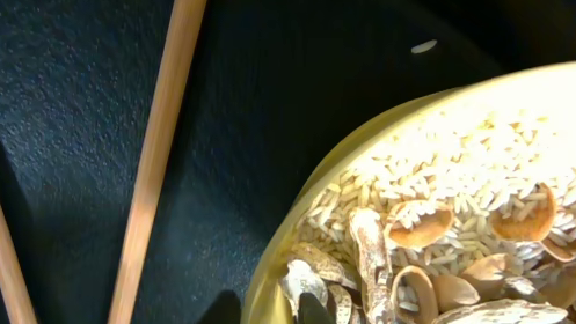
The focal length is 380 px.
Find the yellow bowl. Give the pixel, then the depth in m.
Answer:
(275, 272), 0.100 m

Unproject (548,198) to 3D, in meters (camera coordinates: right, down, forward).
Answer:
(0.073, 0.010, 0.108)

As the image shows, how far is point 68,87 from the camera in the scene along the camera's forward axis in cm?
10.7

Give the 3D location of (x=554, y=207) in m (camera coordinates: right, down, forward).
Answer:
(0.074, 0.013, 0.108)

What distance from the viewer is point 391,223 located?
0.351ft

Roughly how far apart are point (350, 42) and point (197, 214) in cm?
7.0

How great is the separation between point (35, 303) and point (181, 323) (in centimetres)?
5.4

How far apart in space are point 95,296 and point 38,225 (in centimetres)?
3.2

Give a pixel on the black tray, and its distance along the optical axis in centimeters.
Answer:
[50, 35], 10.2 centimeters

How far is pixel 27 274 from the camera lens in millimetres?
126

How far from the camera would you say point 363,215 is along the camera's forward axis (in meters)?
0.10

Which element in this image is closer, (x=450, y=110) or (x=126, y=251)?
(x=450, y=110)

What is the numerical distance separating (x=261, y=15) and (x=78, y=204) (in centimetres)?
8.3

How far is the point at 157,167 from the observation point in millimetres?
114

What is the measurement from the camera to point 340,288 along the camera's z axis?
106 millimetres

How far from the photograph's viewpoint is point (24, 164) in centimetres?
11.4

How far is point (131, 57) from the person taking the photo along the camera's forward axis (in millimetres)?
105
